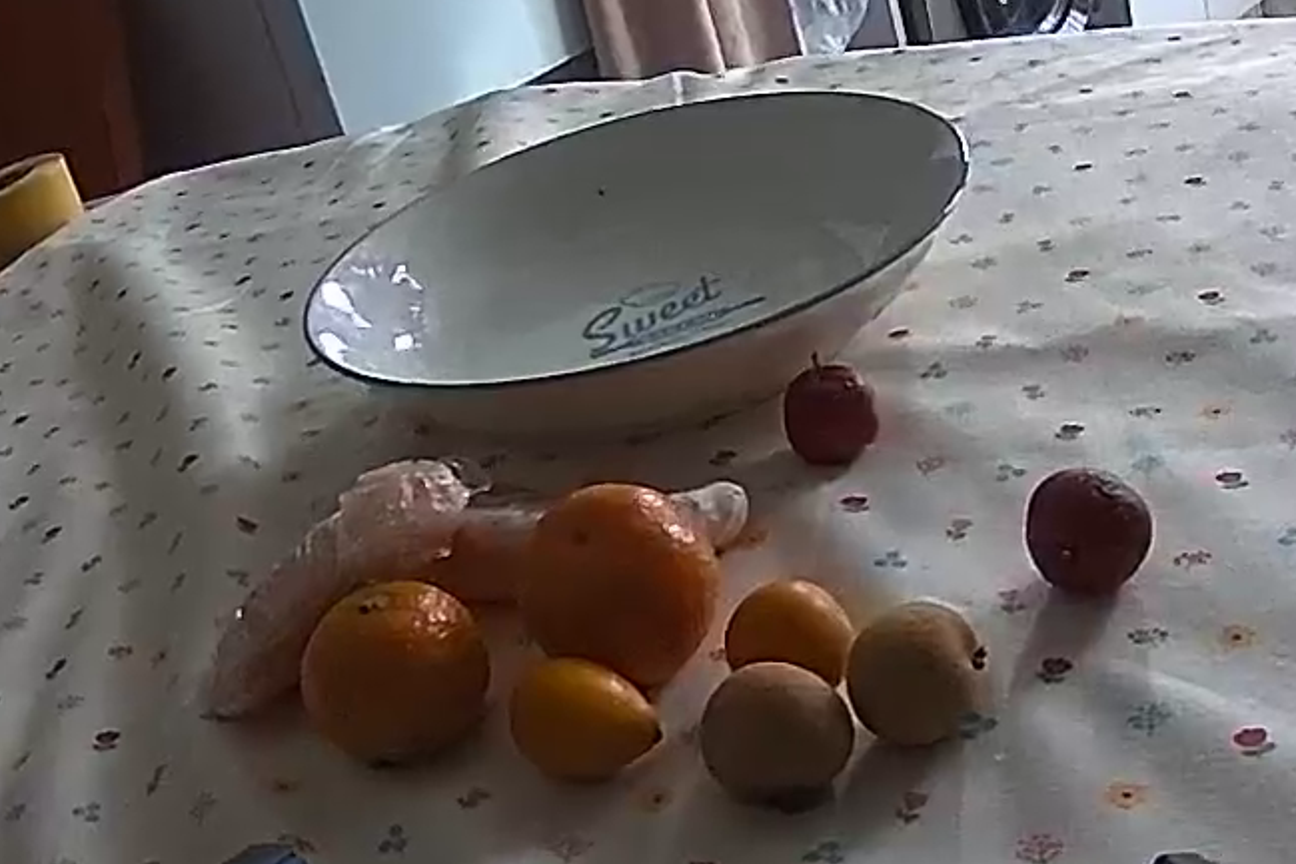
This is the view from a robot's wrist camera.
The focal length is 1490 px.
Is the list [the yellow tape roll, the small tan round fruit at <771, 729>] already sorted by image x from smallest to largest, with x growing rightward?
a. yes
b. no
a

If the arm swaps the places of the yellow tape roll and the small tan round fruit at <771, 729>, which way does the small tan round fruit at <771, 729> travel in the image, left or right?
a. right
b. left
b

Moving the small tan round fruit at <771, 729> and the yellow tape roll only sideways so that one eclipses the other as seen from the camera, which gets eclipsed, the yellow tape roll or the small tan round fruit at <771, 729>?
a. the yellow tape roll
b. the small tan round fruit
a

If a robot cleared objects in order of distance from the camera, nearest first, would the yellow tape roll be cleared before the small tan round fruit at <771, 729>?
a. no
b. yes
a

